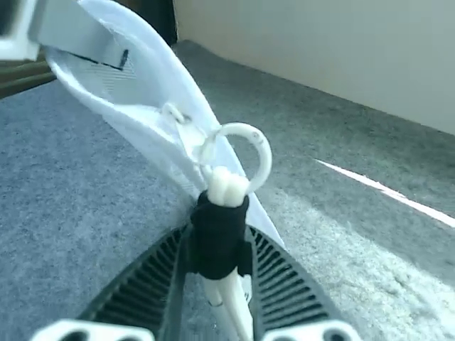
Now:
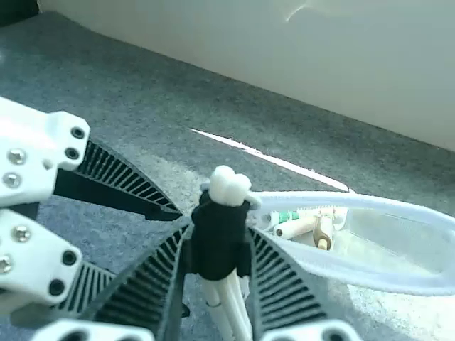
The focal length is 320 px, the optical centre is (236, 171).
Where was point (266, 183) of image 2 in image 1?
[415, 239]
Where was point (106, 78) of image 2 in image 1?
[230, 102]
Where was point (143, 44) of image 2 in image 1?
[269, 69]
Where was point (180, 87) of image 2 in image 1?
[305, 114]
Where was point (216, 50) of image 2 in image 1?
[350, 75]
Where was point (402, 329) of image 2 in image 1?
out of view
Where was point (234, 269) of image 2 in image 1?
on the gripper
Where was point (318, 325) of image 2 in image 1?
on the gripper
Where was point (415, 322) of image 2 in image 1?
out of view
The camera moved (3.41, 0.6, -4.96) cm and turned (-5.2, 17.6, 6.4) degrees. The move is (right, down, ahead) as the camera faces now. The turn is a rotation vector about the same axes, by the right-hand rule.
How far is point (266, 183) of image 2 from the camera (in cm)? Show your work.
Match in image 1: (415, 239)
Lens distortion: small
Corrected for the turn = (415, 239) rotated by (5.2, -17.6, -6.4) degrees = (305, 190)
Parallax in x = 305 − 266 = 39 px
Pixels from centre = 305 − 236 = 69 px
Depth = (focal length × move right − pixels from centre × move ahead) / parallax = (320 × 3.41 − 69 × (-4.96)) / 39 = (1091.2 − (-342.24)) / 39 = 1433.44 / 39 = 36.8 cm
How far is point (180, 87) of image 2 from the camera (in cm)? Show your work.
Match in image 1: (305, 114)
Lens distortion: small
Corrected for the turn = (305, 114) rotated by (5.2, -17.6, -6.4) degrees = (198, 83)
Parallax in x = 198 − 180 = 18 px
Pixels from centre = 198 − 236 = -38 px
Depth = (focal length × move right − pixels from centre × move ahead) / parallax = (320 × 3.41 − (-38) × (-4.96)) / 18 = (1091.2 − 188.48) / 18 = 902.72 / 18 = 50.2 cm
